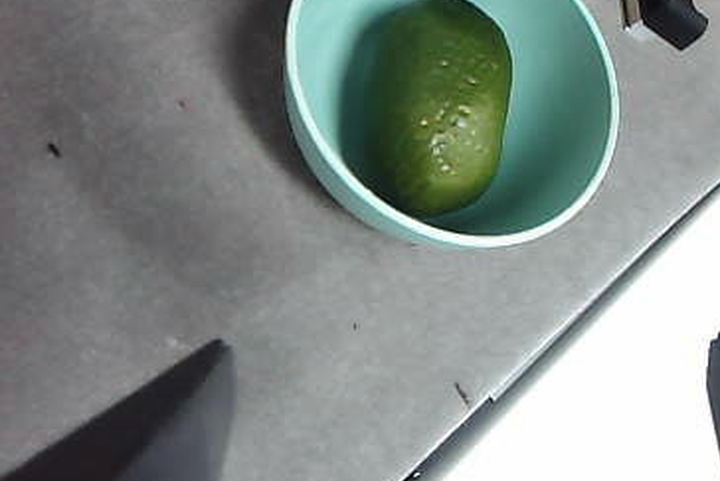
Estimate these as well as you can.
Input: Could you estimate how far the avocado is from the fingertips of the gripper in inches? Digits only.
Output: 7.2
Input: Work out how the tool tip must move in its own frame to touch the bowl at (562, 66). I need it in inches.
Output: 1.3 right; 0.8 down; 8.9 forward
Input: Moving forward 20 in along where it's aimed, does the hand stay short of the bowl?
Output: No.
